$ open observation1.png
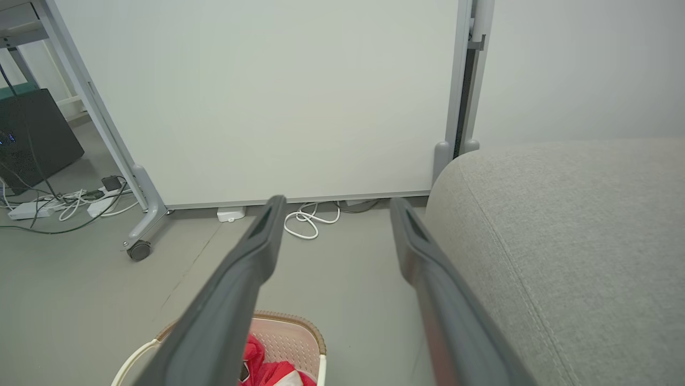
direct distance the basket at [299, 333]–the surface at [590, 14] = 885mm
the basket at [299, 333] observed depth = 424mm
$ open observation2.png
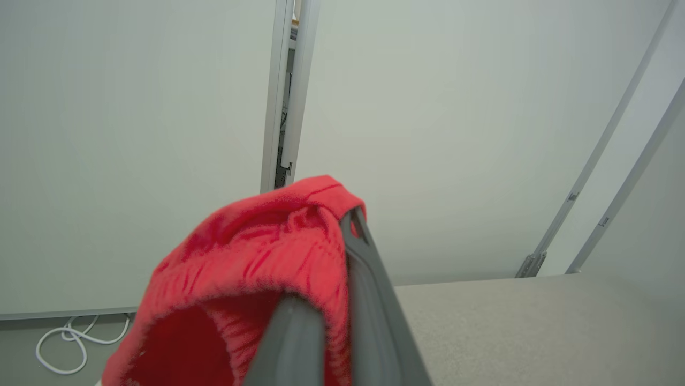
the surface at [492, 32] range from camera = 584mm
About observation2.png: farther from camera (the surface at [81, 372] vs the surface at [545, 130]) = The surface at [545, 130]
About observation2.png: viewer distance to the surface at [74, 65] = 404mm
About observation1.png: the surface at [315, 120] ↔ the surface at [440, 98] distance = 330mm
